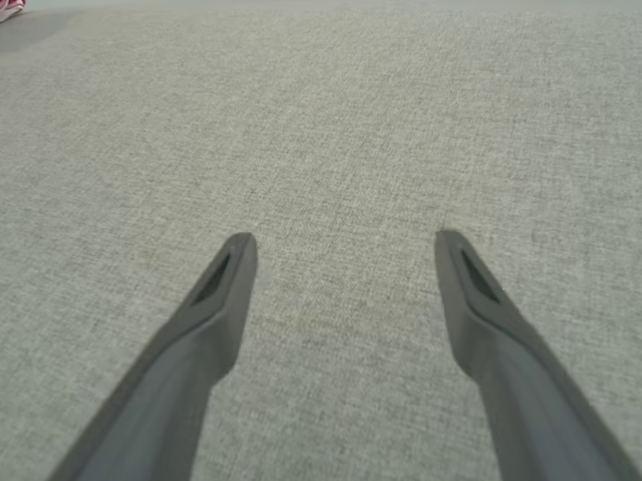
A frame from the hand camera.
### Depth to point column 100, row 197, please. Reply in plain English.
Along the camera's viewing axis, point column 100, row 197 is 185 mm out.

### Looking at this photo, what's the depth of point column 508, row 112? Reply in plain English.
The camera sees point column 508, row 112 at a depth of 180 mm.

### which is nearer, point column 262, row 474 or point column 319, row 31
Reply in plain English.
Comparing point column 262, row 474 with point column 319, row 31, the nearer to the camera is point column 262, row 474.

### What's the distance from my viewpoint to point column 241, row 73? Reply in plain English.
Point column 241, row 73 sits 241 mm from the camera.

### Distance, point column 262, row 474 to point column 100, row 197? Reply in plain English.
Point column 100, row 197 lies at a distance from point column 262, row 474 of about 131 mm.

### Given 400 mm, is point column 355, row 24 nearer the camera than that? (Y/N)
Y

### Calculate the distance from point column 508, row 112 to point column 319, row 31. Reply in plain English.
The actual distance between point column 508, row 112 and point column 319, row 31 is close to 143 mm.

